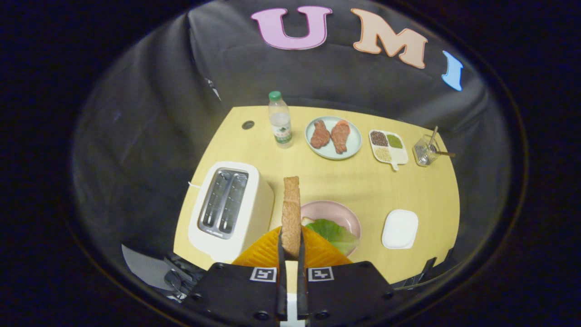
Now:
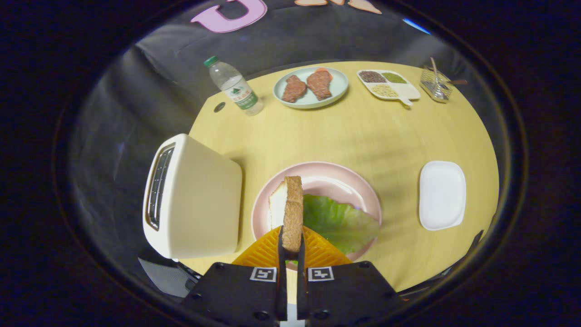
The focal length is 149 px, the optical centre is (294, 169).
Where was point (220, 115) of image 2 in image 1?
[249, 135]
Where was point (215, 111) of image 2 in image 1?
[243, 127]
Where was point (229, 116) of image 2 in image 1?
[259, 140]
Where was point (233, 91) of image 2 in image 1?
[281, 129]
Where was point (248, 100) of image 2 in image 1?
[286, 138]
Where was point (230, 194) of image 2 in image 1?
[267, 211]
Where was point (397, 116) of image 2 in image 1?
[384, 177]
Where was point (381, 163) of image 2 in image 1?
[365, 207]
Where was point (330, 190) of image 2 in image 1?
[332, 218]
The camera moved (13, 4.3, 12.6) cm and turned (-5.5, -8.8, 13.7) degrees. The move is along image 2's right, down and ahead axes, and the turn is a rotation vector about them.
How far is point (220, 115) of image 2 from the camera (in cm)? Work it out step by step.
Match in image 1: (249, 135)
Lens distortion: too large to triangulate
Depth ≈ 44.7 cm
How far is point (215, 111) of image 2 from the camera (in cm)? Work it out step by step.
Match in image 1: (243, 127)
Lens distortion: too large to triangulate
Depth ≈ 47.8 cm
